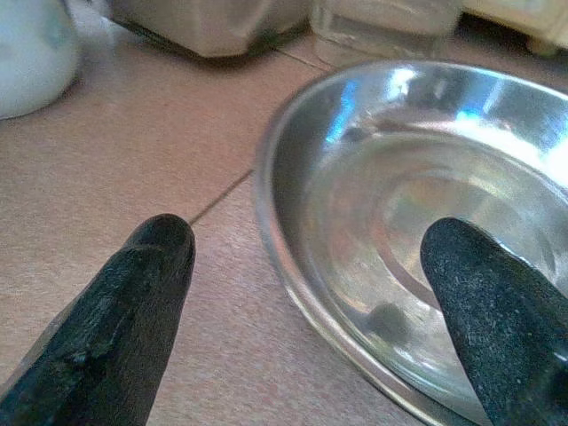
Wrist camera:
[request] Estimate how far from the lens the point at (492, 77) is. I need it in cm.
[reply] 16.6 centimetres
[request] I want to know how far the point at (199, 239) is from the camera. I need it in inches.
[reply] 5.3 inches
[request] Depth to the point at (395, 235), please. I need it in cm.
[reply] 14.2 centimetres
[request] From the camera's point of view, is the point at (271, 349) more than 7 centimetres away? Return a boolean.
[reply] True
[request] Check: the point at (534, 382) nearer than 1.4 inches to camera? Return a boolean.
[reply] False
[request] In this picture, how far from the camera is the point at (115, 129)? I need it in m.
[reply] 0.173 metres
